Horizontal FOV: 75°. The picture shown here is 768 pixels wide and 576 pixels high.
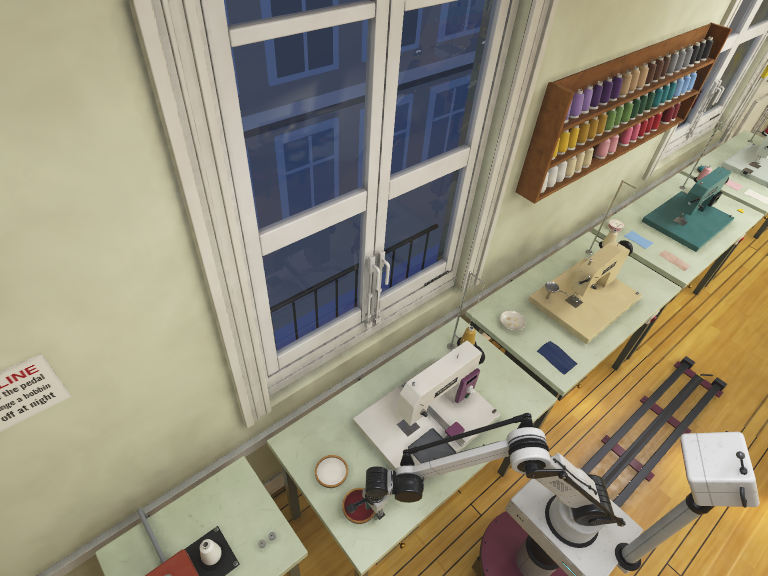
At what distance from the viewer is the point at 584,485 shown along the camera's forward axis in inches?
61.39

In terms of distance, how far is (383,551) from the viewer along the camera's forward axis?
5.712ft

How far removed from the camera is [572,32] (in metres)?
1.956

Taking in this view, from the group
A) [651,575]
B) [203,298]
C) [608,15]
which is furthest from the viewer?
[651,575]

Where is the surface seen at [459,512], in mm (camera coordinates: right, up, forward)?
(397, -1181, 2617)

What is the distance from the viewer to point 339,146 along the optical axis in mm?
9044

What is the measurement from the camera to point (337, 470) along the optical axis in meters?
1.931

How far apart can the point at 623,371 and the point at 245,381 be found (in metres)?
2.587

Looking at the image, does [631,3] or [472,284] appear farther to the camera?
[472,284]

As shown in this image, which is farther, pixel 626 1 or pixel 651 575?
pixel 651 575

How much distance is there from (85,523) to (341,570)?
1.179 meters

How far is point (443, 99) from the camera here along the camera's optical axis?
10024 millimetres

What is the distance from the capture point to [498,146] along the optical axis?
2067mm

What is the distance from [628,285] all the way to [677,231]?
652mm

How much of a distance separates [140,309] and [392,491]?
3.067 ft

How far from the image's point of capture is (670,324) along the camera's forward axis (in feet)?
12.020

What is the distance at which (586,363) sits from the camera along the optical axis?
2377 millimetres

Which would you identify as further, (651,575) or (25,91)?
(651,575)

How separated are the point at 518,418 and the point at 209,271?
0.985 metres

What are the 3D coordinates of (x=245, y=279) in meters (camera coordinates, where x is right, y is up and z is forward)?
(-0.431, 0.026, 1.547)

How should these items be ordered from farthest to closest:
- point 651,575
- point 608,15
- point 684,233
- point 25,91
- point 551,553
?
point 684,233 → point 651,575 → point 608,15 → point 551,553 → point 25,91

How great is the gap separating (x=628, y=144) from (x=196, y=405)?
2589 millimetres

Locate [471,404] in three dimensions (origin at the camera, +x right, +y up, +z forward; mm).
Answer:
(375, -499, 2133)
